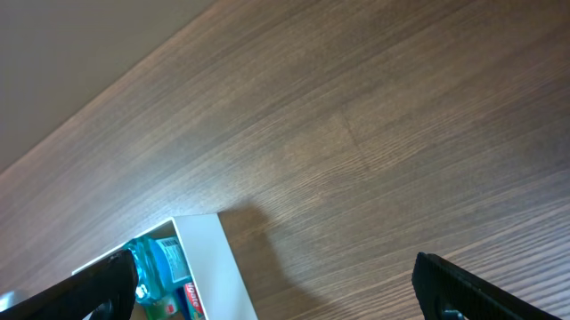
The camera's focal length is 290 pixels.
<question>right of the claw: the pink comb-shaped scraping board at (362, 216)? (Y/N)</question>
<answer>I can't answer that: there isn't a pink comb-shaped scraping board in the photo.</answer>
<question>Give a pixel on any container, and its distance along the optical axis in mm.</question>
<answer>(209, 258), 377 mm</answer>
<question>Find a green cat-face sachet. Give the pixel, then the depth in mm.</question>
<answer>This image doesn't seem to have a green cat-face sachet in it.</answer>
